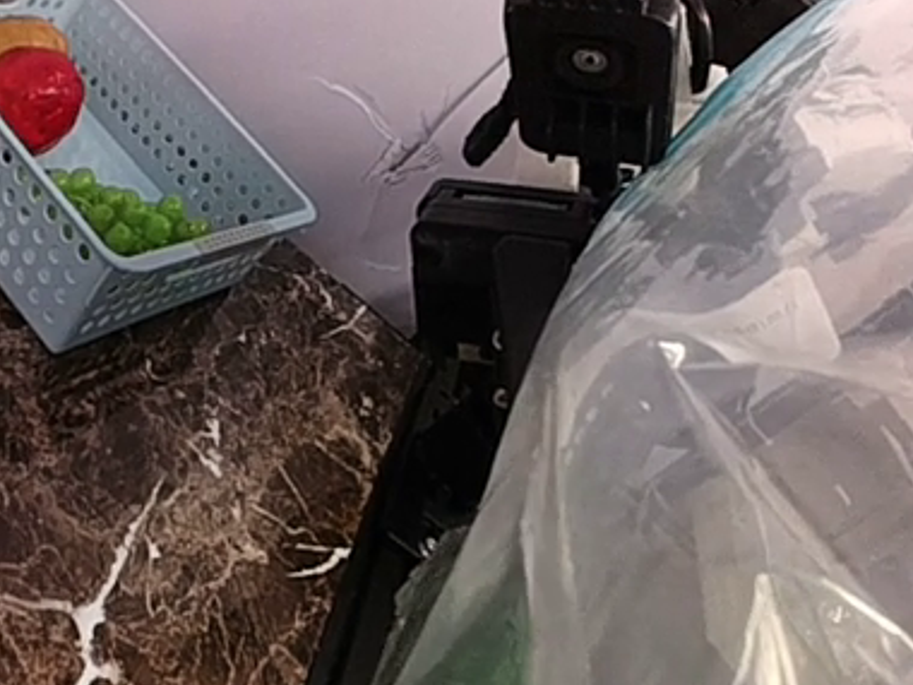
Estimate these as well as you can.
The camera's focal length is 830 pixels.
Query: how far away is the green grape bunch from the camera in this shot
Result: Somewhere near 46.9 cm.
